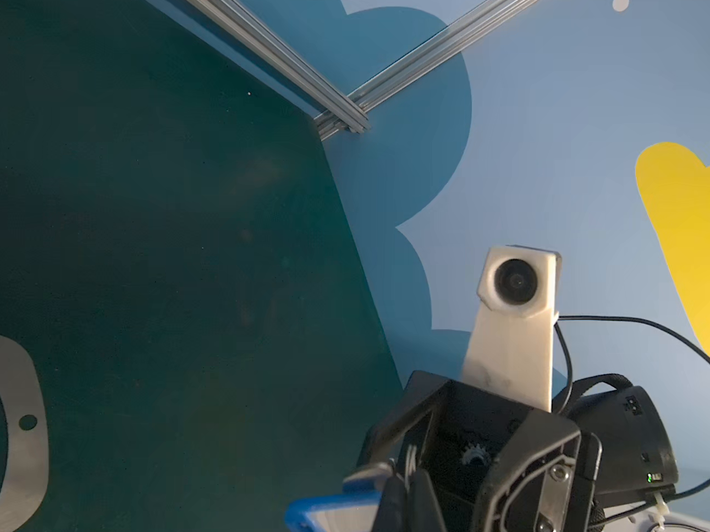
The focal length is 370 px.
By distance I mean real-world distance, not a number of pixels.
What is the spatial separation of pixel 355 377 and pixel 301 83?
0.45 m

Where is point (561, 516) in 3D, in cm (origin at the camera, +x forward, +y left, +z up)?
(13.6, -8.4, -9.4)

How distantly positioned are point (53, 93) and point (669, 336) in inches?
32.53

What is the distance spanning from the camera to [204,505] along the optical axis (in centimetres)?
32.4

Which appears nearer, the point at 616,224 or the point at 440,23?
the point at 616,224

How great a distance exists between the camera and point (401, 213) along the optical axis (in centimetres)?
76.6

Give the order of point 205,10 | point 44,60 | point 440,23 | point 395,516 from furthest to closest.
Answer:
point 440,23, point 205,10, point 44,60, point 395,516

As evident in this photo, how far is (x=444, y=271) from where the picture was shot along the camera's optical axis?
2.375 ft

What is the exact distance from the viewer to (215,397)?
37.0cm

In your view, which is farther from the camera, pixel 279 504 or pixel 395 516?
pixel 279 504

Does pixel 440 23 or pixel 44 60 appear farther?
pixel 440 23

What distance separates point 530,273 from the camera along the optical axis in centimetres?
17.1

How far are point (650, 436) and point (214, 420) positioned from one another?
13.75 inches

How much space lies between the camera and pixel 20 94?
335 millimetres

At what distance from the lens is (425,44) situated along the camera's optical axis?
0.70 metres

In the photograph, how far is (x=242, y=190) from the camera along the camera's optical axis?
0.52 meters

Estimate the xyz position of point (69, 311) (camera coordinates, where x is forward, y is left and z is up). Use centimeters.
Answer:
(30.2, 20.6, -3.2)

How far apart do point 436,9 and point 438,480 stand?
70.4 centimetres

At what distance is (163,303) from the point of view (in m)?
0.36

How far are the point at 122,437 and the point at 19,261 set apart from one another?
0.444 feet

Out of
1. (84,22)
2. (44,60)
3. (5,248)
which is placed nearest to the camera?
(5,248)

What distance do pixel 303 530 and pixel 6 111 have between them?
1.207 feet

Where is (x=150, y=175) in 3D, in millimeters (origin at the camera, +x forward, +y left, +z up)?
(406, 200, 84)
